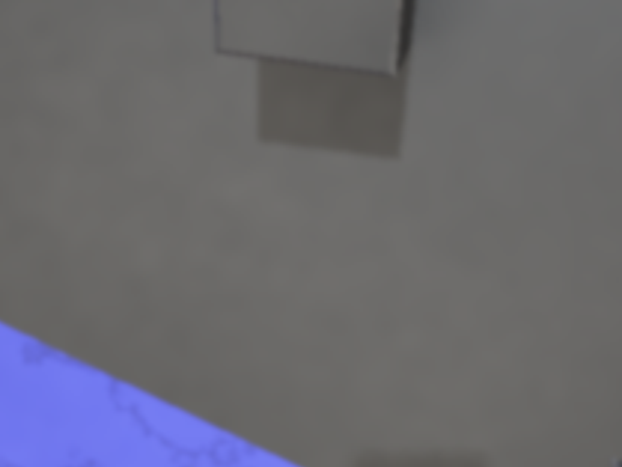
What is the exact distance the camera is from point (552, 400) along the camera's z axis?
0.282m

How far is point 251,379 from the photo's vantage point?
308 mm

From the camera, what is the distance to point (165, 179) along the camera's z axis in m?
0.280

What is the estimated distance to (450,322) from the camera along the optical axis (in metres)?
0.278

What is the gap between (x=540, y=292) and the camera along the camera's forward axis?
0.868ft

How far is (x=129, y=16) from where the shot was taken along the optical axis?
10.16 inches
